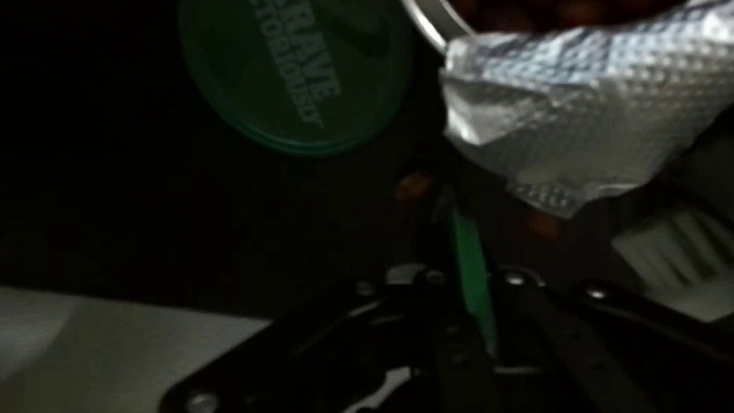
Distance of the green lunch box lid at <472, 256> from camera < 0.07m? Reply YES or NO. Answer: NO
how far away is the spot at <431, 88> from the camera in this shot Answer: About 0.186m from the camera.
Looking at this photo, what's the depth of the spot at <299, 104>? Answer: About 0.196m.
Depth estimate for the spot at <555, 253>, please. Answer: About 0.225m from the camera.
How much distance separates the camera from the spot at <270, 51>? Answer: About 0.184m from the camera.
